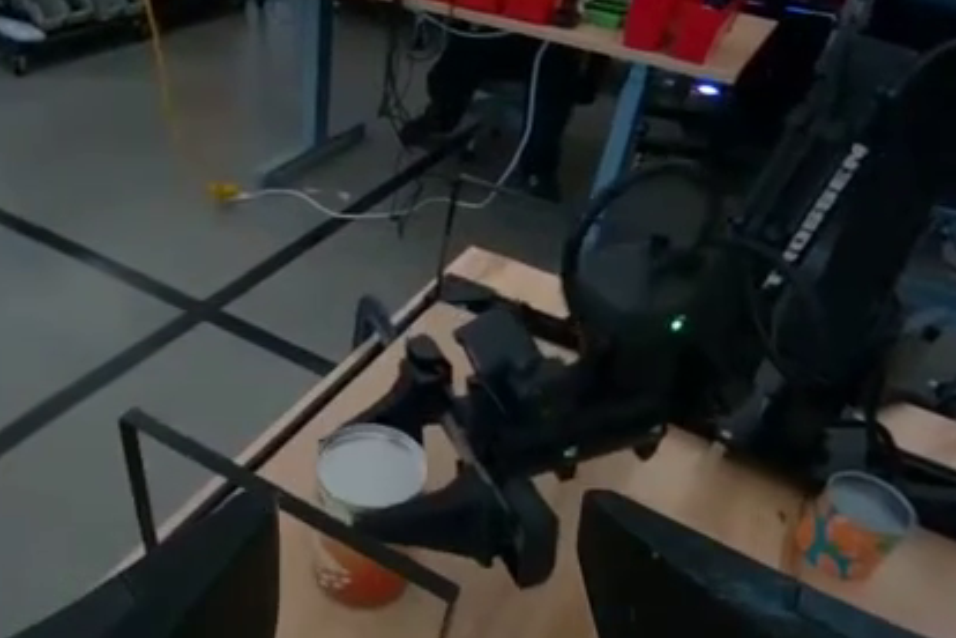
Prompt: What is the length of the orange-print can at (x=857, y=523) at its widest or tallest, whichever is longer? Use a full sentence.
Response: The real-world length of the orange-print can at (x=857, y=523) comes to approximately 8.6 cm.

